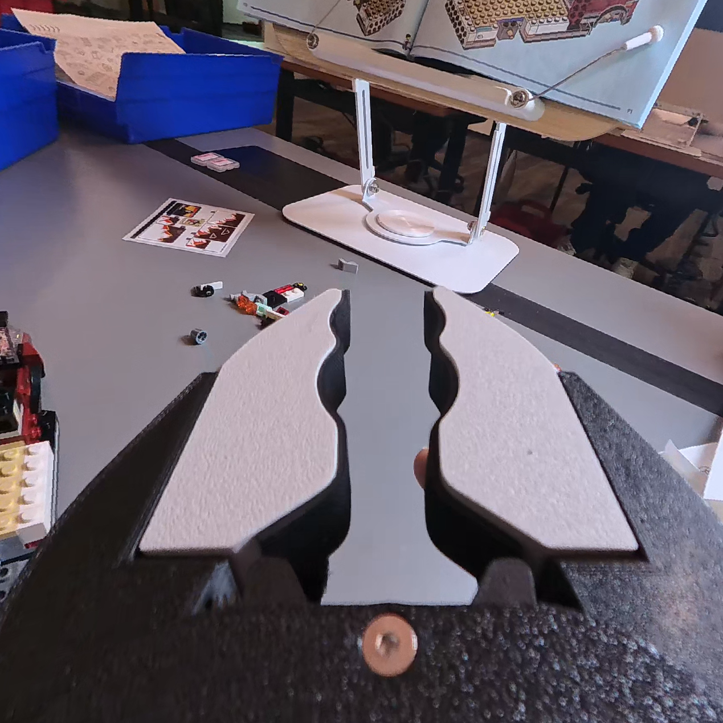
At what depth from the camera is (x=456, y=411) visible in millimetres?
85

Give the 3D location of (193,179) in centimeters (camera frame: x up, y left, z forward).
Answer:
(20.5, 18.5, 50.6)

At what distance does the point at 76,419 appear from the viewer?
0.241 meters

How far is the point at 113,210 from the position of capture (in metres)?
0.419

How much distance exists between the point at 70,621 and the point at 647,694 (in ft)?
0.212

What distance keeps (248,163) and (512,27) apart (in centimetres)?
37.4

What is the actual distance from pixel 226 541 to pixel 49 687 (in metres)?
0.022

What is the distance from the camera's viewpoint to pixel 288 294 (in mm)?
350

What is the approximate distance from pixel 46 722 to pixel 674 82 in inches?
69.94

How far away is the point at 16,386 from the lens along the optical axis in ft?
0.674

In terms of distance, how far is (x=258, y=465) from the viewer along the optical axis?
0.077 meters

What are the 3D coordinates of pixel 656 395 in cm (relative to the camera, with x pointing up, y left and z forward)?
(-2.3, -21.7, 32.7)

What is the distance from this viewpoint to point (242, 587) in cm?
6.9

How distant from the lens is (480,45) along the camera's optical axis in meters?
0.303

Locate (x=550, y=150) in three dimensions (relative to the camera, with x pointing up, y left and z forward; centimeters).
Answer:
(74.0, -65.9, 149.8)

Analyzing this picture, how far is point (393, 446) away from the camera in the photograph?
256 millimetres

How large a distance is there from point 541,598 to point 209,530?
48 mm
